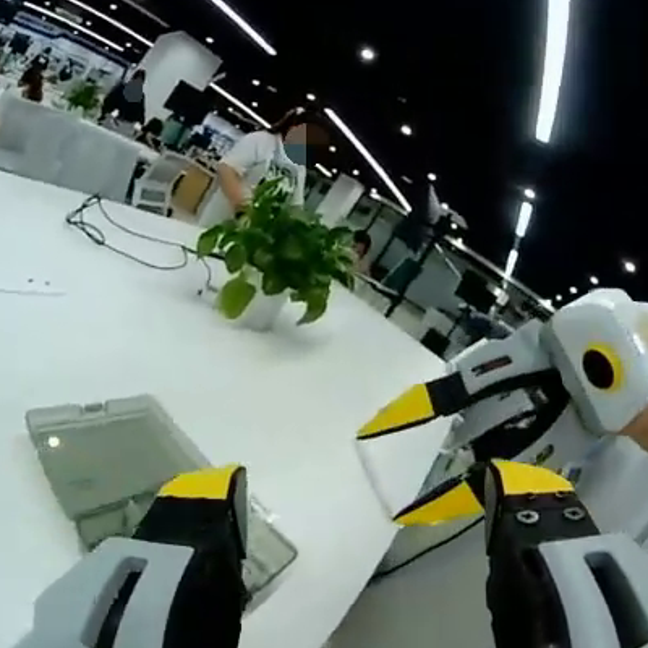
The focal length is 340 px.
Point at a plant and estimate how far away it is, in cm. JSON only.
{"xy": [281, 242], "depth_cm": 67.4}
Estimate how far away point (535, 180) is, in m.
3.557
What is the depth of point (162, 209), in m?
2.576
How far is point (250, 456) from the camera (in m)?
0.395
